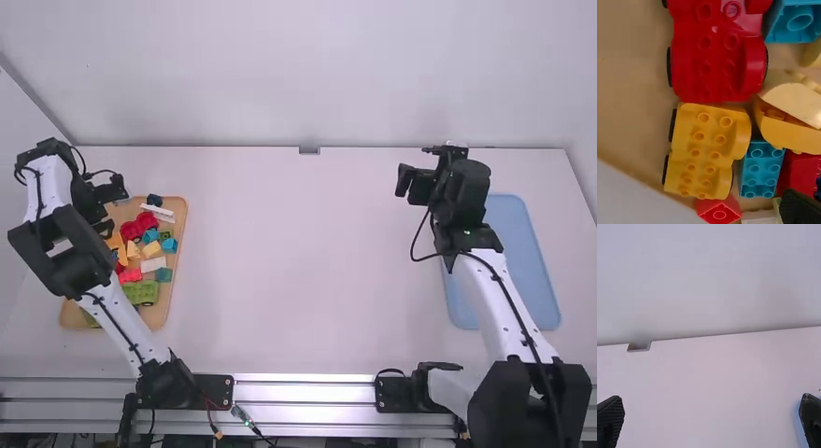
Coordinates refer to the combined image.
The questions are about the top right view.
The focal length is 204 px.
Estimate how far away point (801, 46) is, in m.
0.142
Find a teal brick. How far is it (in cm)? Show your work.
Pixel: (762, 171)
Edge pixels: (740, 165), (779, 174)
Span in pixels = sqrt((779 - 740)^2 + (174 - 165)^2) = 40 px
Physical span: about 3.5 cm
Distance = focal length * physical span / span in pixels = 204 * 3.5 / 40 = 17.9 cm
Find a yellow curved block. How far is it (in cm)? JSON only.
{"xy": [799, 132], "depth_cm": 14.3}
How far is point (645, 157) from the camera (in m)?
0.205
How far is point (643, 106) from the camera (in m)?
0.175
